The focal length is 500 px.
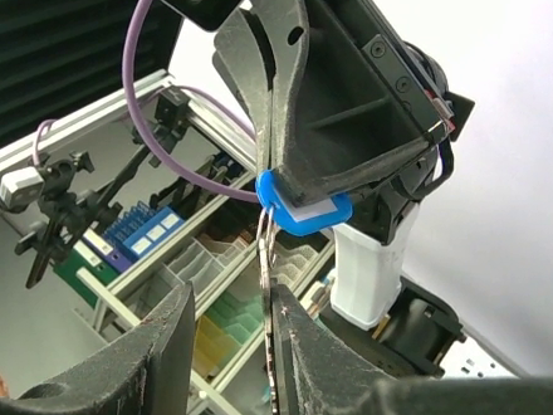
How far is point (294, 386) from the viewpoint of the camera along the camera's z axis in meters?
0.073

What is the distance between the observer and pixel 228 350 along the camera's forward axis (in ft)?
7.371

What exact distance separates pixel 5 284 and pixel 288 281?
66.98 inches

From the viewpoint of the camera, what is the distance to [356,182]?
16.9 cm

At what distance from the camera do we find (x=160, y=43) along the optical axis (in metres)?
3.587

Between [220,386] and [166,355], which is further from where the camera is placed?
[220,386]

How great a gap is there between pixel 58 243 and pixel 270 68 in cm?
66.3

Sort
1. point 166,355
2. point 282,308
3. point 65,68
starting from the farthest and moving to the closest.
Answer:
point 65,68 > point 282,308 > point 166,355

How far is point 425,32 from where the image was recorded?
2.092 ft

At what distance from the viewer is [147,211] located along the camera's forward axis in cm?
253.8

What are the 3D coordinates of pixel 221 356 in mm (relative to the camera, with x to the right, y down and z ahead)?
(-252, 684, 2232)

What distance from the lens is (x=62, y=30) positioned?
2864 mm

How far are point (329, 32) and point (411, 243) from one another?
66.3 cm

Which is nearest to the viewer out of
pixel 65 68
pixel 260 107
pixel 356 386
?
pixel 356 386

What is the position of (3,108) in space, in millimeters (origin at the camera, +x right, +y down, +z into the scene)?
(-1589, -574, 2801)

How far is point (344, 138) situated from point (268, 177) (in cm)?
5.1

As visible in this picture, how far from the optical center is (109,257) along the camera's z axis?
7.415 ft

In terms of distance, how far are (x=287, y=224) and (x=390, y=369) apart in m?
0.407

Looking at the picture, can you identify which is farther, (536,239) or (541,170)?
(536,239)

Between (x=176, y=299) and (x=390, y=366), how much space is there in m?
0.423

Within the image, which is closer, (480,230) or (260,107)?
(260,107)

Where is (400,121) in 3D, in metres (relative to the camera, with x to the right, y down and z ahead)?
(0.048, -0.034, 0.197)

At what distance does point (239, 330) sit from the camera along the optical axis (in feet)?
7.717
